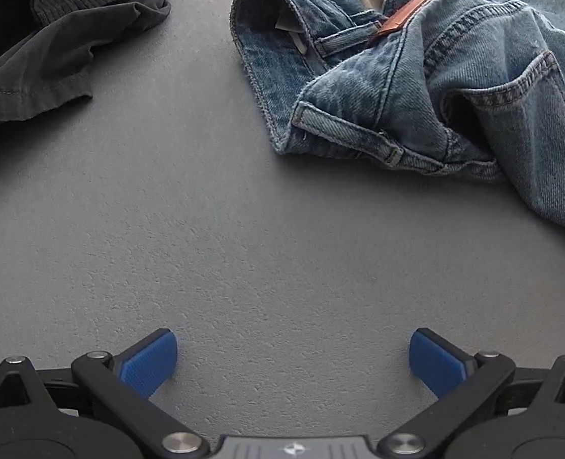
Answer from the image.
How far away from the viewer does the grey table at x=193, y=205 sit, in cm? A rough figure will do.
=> 19cm
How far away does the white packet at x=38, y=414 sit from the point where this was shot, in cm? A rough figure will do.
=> No white packet visible
